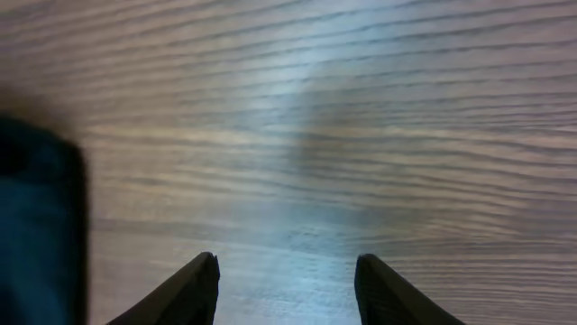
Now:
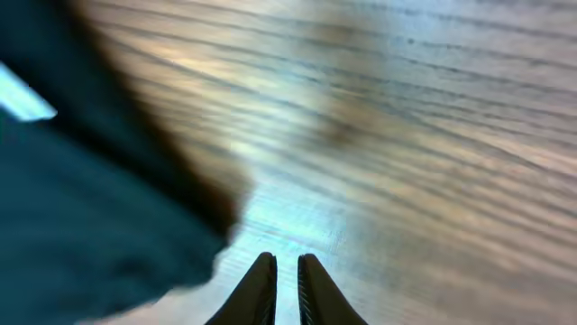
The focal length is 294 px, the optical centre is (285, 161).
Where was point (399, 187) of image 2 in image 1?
[265, 175]
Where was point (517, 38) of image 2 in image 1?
[288, 71]
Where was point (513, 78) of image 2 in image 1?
[297, 92]
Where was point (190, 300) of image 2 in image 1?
hidden
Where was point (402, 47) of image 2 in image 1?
[232, 92]
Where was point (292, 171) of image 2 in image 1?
[199, 183]
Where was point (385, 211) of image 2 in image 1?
[263, 193]
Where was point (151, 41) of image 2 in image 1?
[97, 127]
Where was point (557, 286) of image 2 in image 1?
[388, 213]
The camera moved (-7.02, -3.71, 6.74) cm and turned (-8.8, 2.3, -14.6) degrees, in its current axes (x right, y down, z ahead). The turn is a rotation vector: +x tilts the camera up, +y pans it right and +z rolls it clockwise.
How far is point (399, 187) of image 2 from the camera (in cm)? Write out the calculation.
In image 1: (265, 175)
Lens distortion: small
Corrected for the turn = (265, 175) rotated by (8.8, -2.3, 14.6) degrees = (256, 123)
Parallax in x = 256 - 399 = -143 px
Pixels from centre = 256 - 285 = -29 px
Depth = (focal length * move right - pixels from centre * move ahead) / parallax = (294 * (-7.02) - (-29) * 6.74) / (-143) = (-2063.88 - (-195.46)) / (-143) = -1868.42 / (-143) = 13.1 cm
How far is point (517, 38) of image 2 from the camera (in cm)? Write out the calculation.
In image 1: (288, 71)
Lens distortion: small
Corrected for the turn = (288, 71) rotated by (8.8, -2.3, 14.6) degrees = (306, 22)
Parallax in x = 306 - 517 = -211 px
Pixels from centre = 306 - 285 = 21 px
Depth = (focal length * move right - pixels from centre * move ahead) / parallax = (294 * (-7.02) - 21 * 6.74) / (-211) = (-2063.88 - 141.54) / (-211) = -2205.42 / (-211) = 10.5 cm
